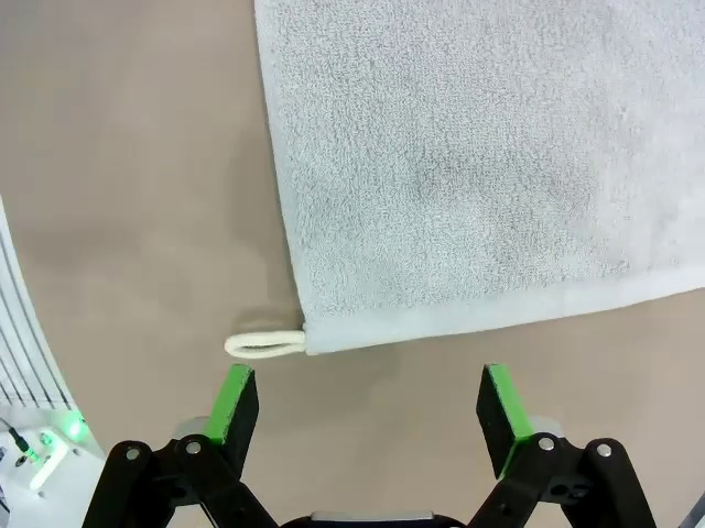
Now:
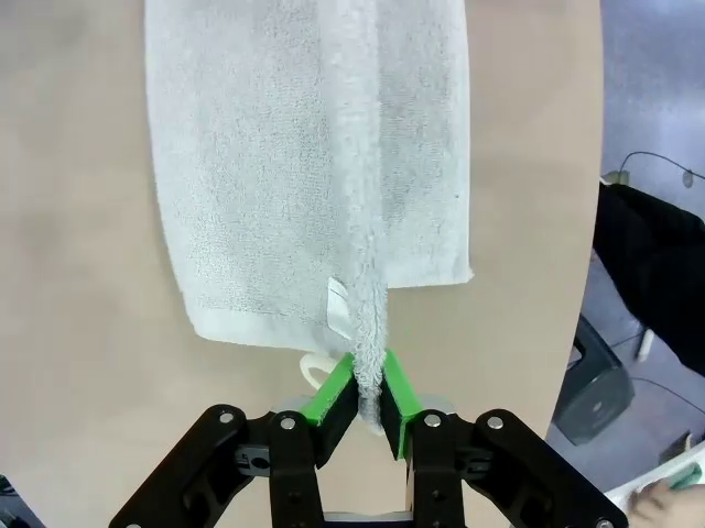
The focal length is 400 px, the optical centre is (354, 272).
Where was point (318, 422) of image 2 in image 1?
on the gripper
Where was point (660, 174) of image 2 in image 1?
out of view
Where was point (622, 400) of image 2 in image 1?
out of view
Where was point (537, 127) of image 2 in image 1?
out of view
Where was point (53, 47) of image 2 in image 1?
out of view
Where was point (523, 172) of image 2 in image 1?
out of view
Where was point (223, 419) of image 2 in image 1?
on the gripper
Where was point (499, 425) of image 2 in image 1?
on the gripper
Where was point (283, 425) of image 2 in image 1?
on the gripper
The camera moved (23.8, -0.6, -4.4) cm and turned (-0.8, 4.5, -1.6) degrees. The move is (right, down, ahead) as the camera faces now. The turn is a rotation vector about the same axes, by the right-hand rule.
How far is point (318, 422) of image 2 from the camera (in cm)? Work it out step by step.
In image 1: it moves with the camera, so can't triangulate
Depth ~ 10.8 cm
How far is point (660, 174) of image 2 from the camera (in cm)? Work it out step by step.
In image 1: out of view, so can't triangulate
Depth ~ 118.4 cm
